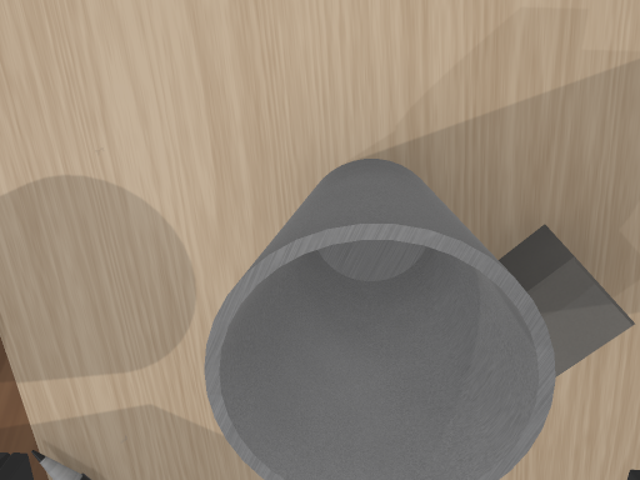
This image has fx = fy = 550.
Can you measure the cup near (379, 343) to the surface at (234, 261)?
Around 7 cm.
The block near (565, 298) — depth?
Around 17 cm.
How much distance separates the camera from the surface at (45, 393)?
Around 23 cm.
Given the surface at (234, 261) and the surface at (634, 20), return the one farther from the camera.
The surface at (234, 261).
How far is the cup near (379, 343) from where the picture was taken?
Around 17 cm.
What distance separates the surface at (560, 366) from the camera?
Around 17 cm.
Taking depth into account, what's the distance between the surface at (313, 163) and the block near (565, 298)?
Around 9 cm.
